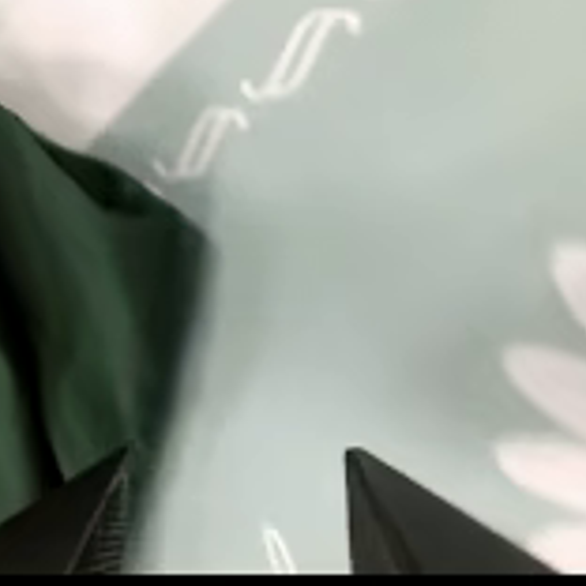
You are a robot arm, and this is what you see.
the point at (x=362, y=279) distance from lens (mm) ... 194
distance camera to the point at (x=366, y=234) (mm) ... 189
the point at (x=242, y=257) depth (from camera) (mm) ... 214
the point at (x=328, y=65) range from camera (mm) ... 180
